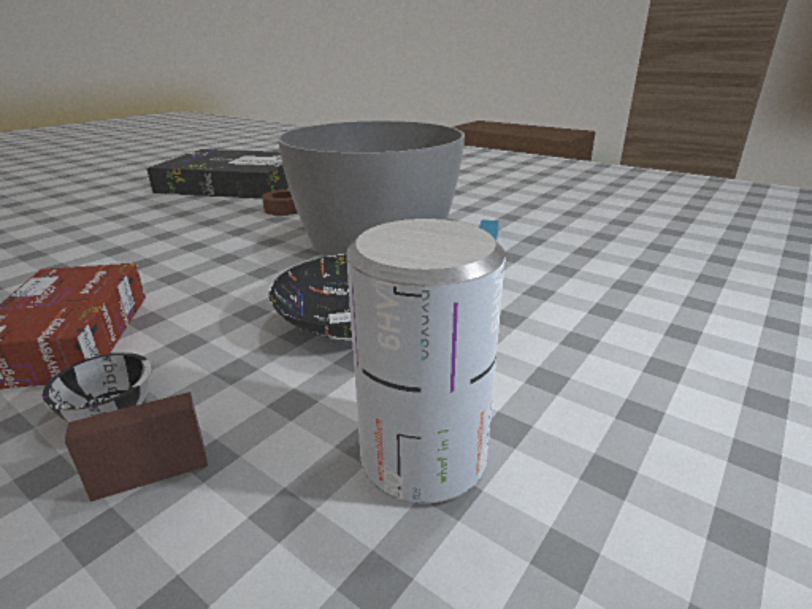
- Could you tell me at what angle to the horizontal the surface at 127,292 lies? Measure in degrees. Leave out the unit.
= 90
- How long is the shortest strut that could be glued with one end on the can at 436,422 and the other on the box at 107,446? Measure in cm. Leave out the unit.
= 7.9
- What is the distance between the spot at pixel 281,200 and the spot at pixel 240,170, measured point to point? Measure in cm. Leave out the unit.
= 11.5
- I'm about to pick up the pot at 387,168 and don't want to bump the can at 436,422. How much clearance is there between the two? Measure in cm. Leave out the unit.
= 20.8
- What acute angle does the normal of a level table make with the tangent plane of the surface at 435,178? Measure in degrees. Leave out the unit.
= 8
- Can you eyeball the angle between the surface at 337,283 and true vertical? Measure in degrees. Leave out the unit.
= 51
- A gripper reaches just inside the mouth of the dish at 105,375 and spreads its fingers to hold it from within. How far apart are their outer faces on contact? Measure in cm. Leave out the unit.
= 4.9
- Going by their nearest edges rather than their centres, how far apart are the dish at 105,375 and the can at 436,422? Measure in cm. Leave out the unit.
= 13.2
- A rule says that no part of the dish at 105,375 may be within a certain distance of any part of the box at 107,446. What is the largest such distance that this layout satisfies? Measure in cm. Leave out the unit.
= 3.3
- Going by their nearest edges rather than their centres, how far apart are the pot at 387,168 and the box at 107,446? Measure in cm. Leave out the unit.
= 24.6
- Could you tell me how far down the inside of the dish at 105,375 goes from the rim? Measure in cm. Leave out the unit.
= 2.0
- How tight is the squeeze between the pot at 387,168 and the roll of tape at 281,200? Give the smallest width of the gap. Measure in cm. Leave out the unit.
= 6.1
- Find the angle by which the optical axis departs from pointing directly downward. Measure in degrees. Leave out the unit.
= 62
